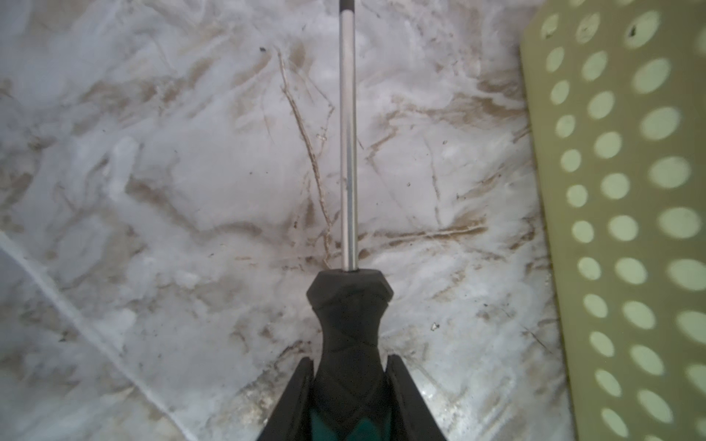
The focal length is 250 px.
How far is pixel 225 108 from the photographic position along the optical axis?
12.7 cm

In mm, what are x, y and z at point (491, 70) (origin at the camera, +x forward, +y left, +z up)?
(133, -77, 80)

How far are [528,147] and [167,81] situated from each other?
0.189m

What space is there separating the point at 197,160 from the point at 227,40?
61 mm

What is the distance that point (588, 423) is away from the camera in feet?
0.366

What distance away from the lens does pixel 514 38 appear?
13.5 cm

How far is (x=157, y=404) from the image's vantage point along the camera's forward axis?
0.382ft

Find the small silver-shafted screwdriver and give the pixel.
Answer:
[349,317]

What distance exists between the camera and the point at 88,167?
0.121m

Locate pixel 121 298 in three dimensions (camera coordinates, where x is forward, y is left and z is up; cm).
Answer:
(11.9, 10.9, -3.1)

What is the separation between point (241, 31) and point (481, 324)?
187 mm

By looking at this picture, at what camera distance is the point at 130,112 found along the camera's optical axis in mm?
124

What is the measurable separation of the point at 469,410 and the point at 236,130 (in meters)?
0.174

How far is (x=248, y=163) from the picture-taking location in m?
0.125

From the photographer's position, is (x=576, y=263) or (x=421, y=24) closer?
(x=576, y=263)

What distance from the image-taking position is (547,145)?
11.9 cm
